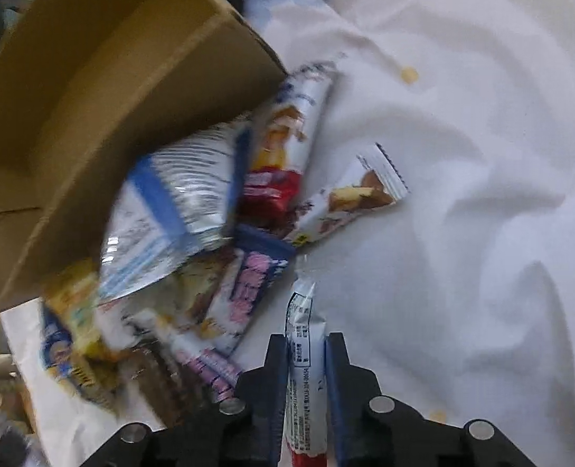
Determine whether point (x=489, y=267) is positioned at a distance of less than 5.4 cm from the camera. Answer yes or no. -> No.
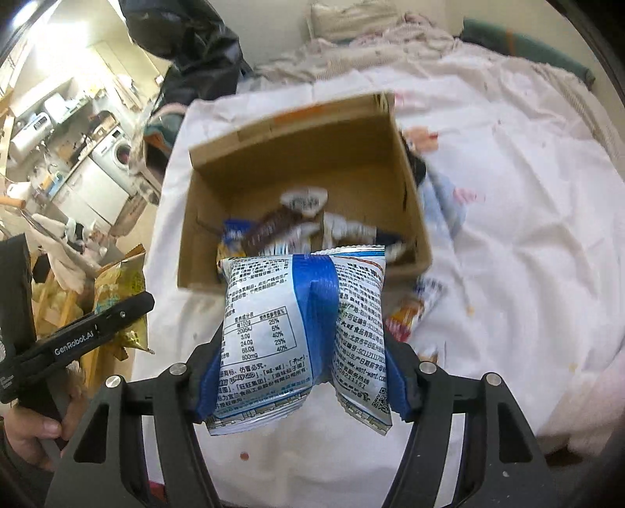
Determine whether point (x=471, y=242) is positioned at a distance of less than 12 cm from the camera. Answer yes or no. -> No.
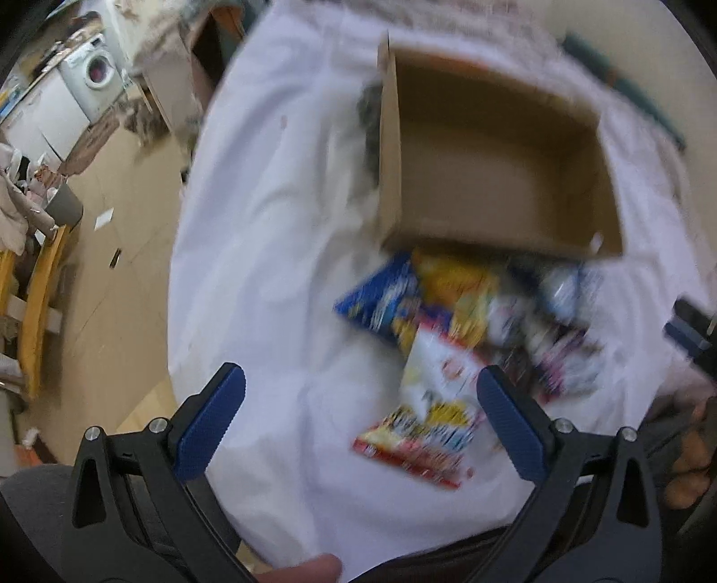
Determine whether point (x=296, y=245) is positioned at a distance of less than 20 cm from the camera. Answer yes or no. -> No.
